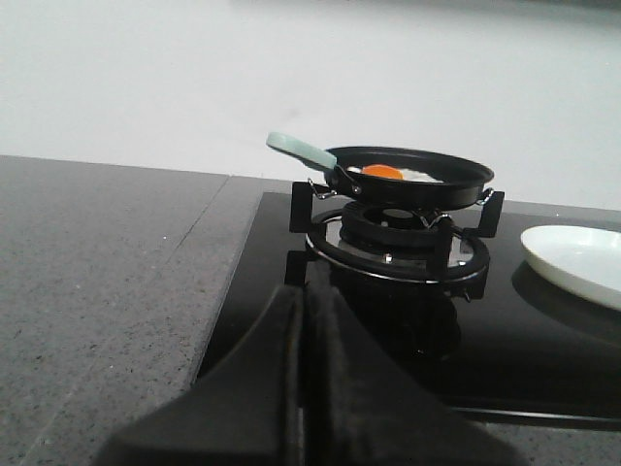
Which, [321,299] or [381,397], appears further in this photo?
[321,299]

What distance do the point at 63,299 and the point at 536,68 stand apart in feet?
2.18

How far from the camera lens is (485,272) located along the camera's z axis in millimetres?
440

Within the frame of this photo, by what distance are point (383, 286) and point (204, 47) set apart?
1.491ft

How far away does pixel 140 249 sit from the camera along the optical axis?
431 millimetres

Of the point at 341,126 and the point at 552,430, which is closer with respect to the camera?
the point at 552,430

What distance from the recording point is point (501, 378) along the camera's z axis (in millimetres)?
287

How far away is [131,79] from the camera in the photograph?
683 millimetres

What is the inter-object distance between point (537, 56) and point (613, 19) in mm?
116

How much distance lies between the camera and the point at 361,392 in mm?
68

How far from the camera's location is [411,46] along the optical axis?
67.4 cm

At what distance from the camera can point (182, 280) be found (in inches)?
15.01

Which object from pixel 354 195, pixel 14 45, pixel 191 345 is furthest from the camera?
pixel 14 45

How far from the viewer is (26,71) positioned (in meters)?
0.68

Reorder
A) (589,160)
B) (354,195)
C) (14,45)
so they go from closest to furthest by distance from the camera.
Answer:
(354,195) → (14,45) → (589,160)

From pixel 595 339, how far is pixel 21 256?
0.45 metres

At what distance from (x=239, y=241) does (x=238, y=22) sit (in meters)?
0.35

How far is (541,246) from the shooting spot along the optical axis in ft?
1.60

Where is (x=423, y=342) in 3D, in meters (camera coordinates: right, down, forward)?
(0.074, 0.085, 0.317)

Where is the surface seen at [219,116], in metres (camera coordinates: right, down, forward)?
(-0.134, -0.141, 0.702)

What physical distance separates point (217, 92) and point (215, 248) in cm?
32.0

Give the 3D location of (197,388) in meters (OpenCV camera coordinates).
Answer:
(-0.016, 0.025, 0.067)
